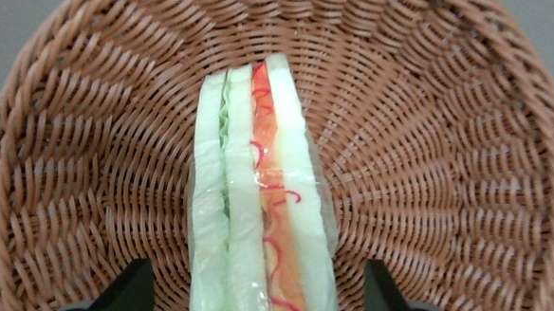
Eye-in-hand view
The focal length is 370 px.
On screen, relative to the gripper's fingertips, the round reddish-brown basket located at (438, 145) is higher.
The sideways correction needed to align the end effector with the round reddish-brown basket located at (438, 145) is 10 centimetres to the right.
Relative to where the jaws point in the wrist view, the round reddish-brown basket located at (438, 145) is 4 centimetres up.
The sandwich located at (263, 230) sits 4 centimetres from the gripper's fingertips.
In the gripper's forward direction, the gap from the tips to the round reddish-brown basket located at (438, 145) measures 7 centimetres.
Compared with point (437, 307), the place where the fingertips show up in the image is higher.
